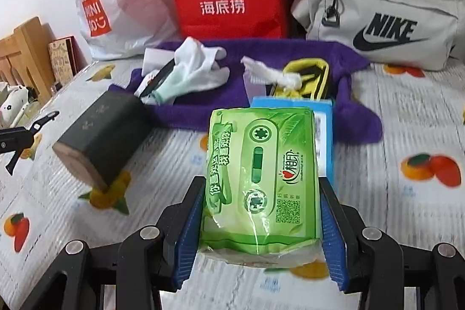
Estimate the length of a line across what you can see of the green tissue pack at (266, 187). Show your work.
True span: about 4.6 cm
Opposite edges: (205, 187), (318, 187)
Span in pixels = 318 - 205 = 113 px
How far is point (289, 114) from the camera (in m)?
0.124
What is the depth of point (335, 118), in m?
0.292
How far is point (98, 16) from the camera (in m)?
0.448
